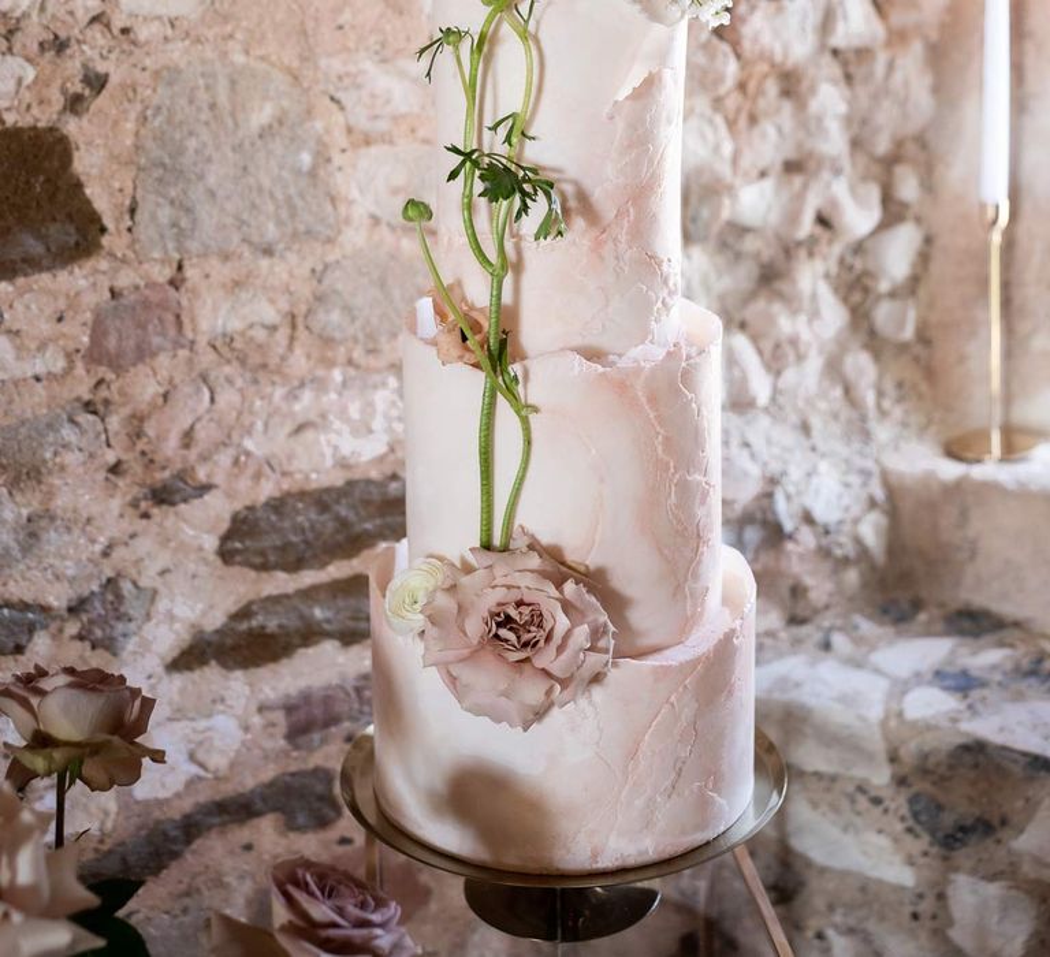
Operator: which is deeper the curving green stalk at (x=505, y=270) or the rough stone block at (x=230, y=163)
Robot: rough stone block
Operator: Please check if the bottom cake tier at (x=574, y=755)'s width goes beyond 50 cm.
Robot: nope
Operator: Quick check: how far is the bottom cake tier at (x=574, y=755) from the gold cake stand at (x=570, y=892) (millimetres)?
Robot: 179
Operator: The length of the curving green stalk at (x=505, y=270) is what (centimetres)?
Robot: 32.7
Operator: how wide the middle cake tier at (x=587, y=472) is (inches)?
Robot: 8.5
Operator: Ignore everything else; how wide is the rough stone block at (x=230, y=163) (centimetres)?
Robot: 15.0
